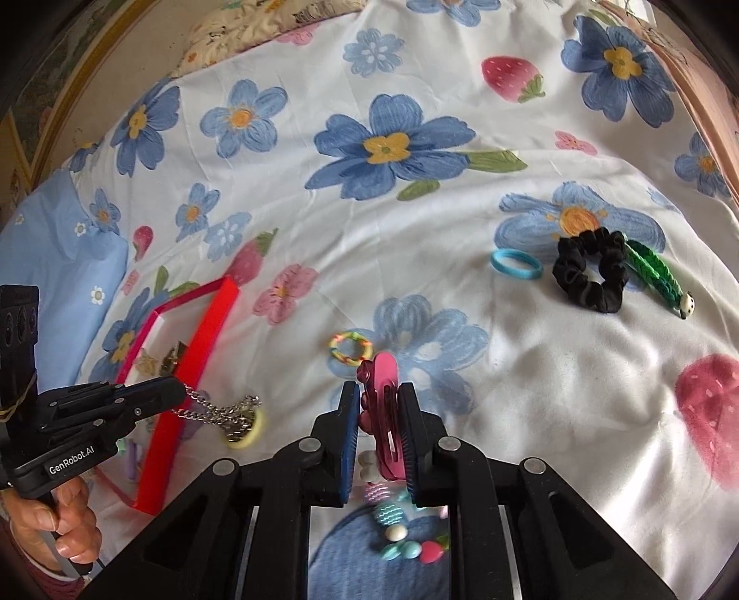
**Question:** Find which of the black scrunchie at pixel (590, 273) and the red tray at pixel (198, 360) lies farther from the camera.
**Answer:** The red tray, I'd say.

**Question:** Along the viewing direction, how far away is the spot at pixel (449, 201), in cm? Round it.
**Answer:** Around 28 cm.

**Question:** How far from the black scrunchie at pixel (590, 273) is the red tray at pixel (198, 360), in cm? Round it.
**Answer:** About 36 cm apart.

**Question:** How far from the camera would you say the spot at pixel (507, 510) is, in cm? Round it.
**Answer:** 6 cm or so.

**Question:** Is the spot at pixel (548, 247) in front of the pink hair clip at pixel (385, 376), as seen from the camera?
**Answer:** no

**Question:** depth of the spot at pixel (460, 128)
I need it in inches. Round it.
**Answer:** I'd say 15 in.

